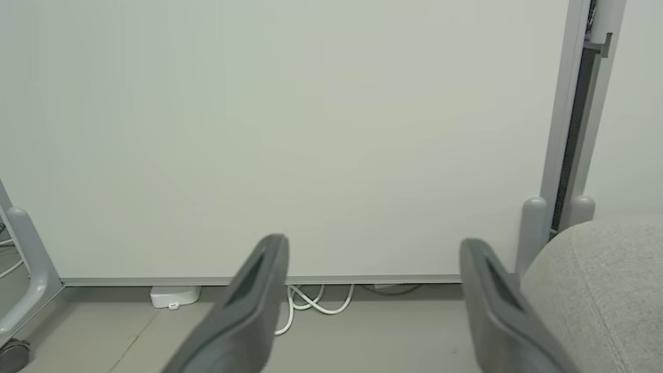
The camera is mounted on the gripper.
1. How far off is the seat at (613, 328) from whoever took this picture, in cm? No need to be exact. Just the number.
31
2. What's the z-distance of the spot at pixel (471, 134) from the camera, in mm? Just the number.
682
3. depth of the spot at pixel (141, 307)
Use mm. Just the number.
934
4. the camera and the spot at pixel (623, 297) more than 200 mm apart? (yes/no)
Yes.
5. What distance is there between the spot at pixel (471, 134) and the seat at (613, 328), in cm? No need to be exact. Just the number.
42
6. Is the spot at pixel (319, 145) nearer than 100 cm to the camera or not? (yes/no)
Yes.
